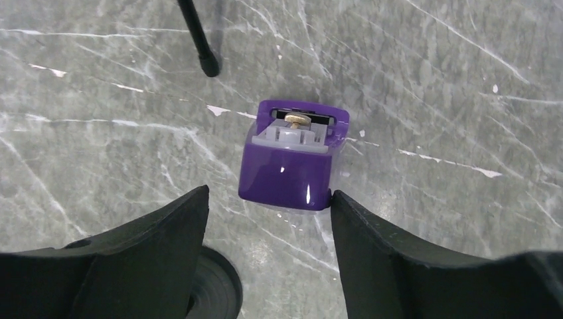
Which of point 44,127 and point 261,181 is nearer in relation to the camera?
point 261,181

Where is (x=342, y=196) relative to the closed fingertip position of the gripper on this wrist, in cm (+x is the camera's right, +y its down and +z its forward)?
(3.4, -0.2, -1.9)

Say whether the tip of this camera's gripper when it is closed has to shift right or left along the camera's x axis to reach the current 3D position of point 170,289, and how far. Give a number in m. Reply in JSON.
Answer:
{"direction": "left", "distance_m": 0.032}

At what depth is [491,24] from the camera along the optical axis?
291mm

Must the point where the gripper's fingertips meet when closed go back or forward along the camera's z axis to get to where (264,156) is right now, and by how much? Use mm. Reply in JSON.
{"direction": "back", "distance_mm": 26}

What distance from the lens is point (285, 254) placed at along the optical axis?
1.065 ft

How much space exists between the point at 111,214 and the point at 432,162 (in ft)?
1.220

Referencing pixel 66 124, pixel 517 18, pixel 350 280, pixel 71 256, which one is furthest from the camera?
pixel 66 124

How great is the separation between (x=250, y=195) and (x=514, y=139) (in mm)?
311

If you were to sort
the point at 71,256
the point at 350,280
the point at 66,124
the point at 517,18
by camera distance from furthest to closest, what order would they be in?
the point at 66,124 > the point at 517,18 > the point at 350,280 > the point at 71,256

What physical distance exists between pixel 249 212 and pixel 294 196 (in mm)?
212

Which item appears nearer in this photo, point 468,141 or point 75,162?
point 468,141

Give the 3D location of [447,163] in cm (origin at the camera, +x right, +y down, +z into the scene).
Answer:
(17.7, 0.3, 30.3)

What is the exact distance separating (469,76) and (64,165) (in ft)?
1.539

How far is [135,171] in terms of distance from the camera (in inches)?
13.15

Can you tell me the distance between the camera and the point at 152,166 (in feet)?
1.089

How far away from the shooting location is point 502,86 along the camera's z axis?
29.4cm

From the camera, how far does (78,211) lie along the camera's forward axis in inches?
13.52

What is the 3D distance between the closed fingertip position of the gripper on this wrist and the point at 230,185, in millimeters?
183

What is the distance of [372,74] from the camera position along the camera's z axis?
0.305 m

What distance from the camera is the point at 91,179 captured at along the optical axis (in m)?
0.339

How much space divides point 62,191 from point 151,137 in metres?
0.133

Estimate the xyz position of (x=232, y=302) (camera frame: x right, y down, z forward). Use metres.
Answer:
(-0.054, 0.157, 0.319)

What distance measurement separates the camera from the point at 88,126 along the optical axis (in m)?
0.336

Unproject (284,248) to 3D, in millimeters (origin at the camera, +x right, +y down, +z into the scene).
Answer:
(4, 99, 324)

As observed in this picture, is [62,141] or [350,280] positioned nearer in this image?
[350,280]

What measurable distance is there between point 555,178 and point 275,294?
32.3cm
